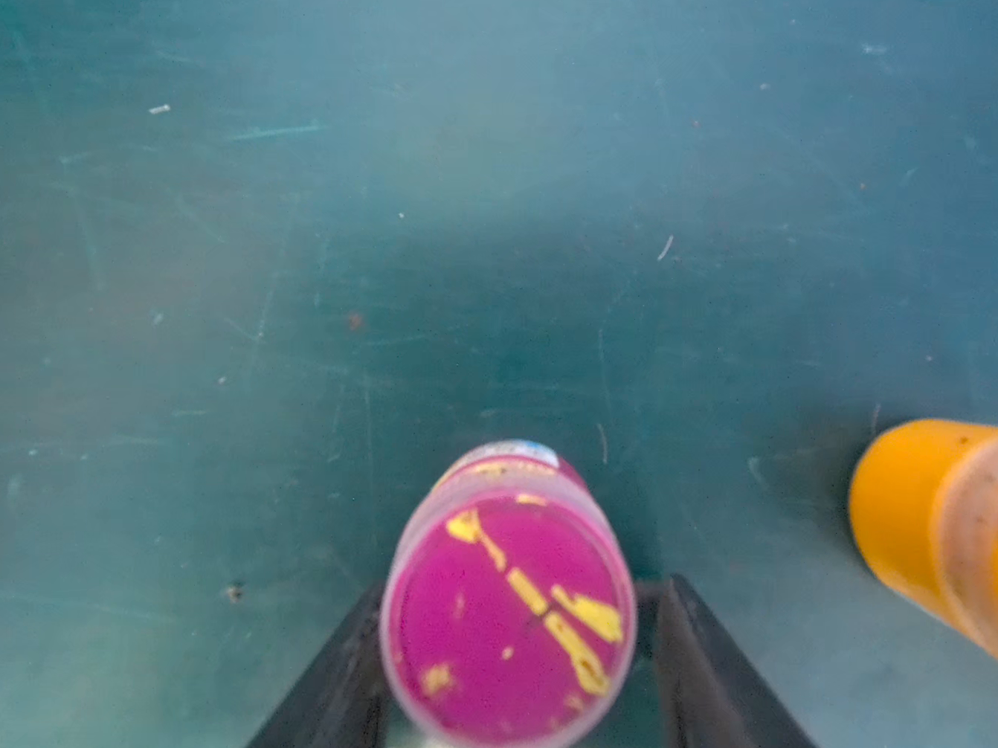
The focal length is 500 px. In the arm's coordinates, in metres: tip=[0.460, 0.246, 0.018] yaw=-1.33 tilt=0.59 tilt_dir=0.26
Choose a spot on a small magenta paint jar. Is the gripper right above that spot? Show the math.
Small magenta paint jar: at (509, 598)
Going straight down, the gripper lands at: (520, 615)
Gap right in the image ≈ -0.001 m
Gap up in the image ≈ 0.017 m
Image right, in the arm's axes = (cos(yaw), sin(yaw)) = (cos(-1.33), sin(-1.33)) = (0.238, -0.971)
Image up, in the arm's axes = (-sin(yaw), cos(yaw)) = (0.971, 0.238)
Move = gap right × image right + gap up × image up = -0.001 × (0.238, -0.971) + 0.017 × (0.971, 0.238) = (0.016, 0.005) m
Target = tip + move = (0.460, 0.246) + (0.016, 0.005) = (0.476, 0.251) m
Distance to move = √(0.016² + 0.005²) = 0.017 m
Lined up (within 0.02 m)? 0.017 < 0.02, so yes
